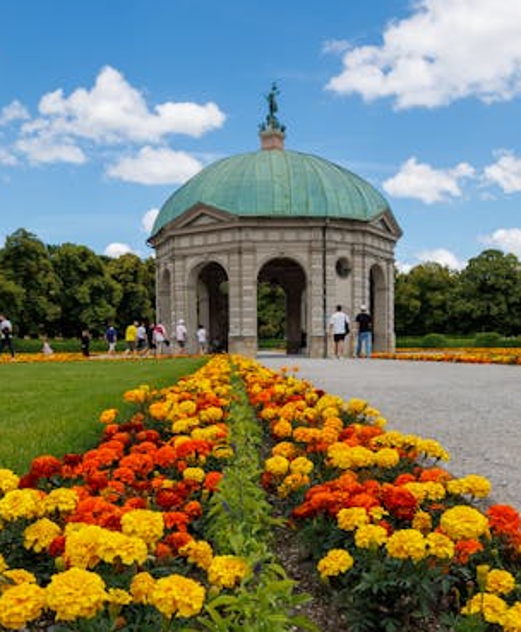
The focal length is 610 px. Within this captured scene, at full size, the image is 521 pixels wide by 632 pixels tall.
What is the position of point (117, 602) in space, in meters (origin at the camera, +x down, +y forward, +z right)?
(0.92, 1.86, -0.46)

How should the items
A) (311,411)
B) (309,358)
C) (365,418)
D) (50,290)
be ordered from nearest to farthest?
(311,411) < (365,418) < (309,358) < (50,290)

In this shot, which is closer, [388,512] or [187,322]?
[388,512]

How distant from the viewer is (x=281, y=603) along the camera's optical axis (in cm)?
232

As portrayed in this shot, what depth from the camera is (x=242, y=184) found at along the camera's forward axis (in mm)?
33103

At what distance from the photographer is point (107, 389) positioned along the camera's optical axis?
970 cm

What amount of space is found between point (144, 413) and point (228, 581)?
4472 millimetres

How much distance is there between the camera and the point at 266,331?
2459 inches

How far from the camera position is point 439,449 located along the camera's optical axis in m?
3.82

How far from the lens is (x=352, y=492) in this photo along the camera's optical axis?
9.73 feet

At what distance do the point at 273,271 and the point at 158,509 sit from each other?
35605 mm

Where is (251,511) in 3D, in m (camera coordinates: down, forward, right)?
(1.00, 3.00, -0.05)

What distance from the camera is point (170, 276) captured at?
34218 mm

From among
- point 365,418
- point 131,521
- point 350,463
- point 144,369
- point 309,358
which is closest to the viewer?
point 131,521

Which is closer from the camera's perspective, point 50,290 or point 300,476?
point 300,476

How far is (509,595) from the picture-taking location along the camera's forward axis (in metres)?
2.25

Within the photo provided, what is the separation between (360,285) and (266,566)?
100 feet

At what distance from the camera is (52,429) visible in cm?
589

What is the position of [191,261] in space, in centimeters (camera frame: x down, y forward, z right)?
(-283, 3289, -367)

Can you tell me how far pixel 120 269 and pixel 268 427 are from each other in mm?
55153

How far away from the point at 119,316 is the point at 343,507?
58563 millimetres

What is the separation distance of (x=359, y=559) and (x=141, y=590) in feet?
3.63
